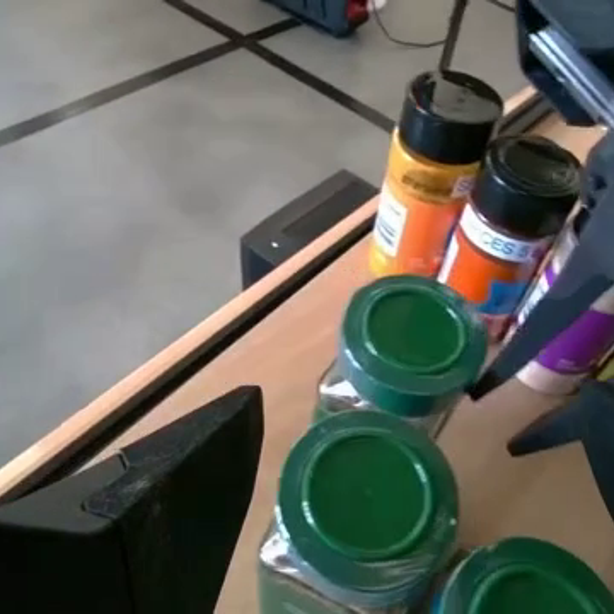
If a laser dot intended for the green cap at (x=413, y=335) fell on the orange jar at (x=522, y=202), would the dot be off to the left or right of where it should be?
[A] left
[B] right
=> B
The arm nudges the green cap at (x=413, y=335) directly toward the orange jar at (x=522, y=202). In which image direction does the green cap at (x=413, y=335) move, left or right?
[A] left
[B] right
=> B
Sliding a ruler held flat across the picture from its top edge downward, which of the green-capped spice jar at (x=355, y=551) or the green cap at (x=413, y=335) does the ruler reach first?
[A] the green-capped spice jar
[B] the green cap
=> B
